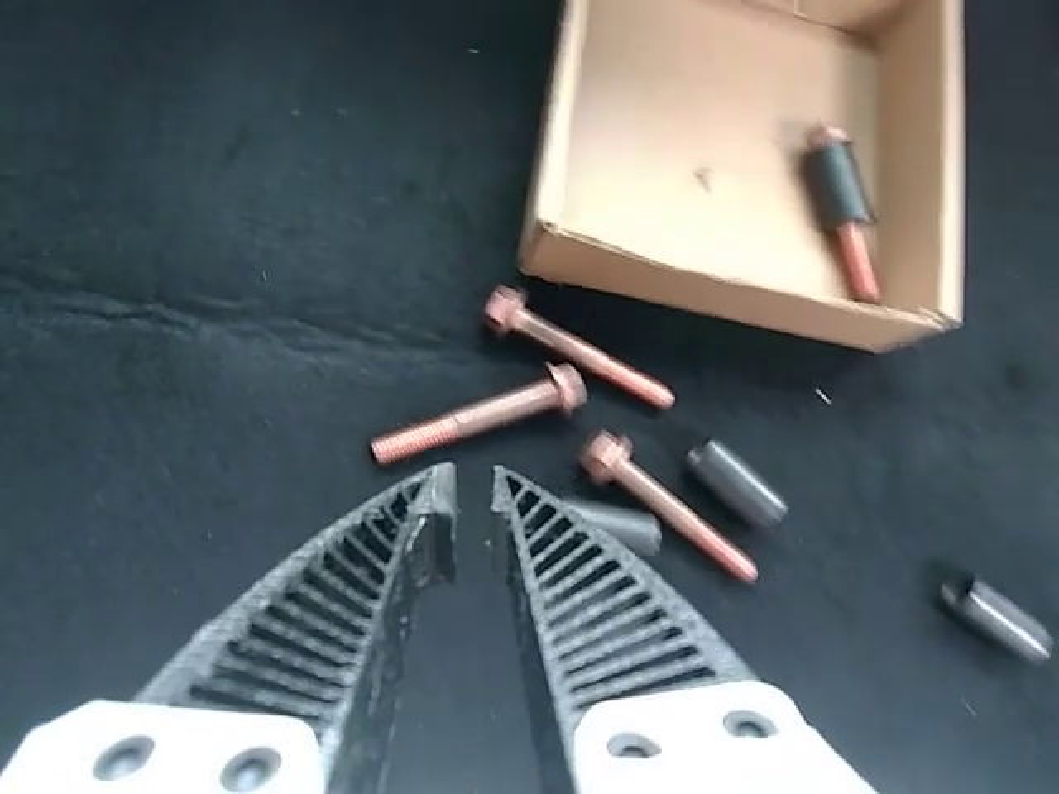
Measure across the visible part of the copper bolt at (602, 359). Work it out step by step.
Actual span ≈ 7.4 cm
Edges: (487, 302), (675, 396)
Apparent span = √((675 - 487)² + (396 - 302)²) = 210 px
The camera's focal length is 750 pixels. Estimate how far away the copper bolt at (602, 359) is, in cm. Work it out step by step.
Depth = focal length × actual span / apparent span = 750 × 7.4 / 210 = 26.4 cm
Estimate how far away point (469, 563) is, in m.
0.24
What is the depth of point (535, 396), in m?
0.25
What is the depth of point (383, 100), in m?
0.28
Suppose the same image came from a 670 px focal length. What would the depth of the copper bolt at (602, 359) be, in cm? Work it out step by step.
Depth = focal length × actual span / apparent span = 670 × 7.4 / 210 = 23.6 cm
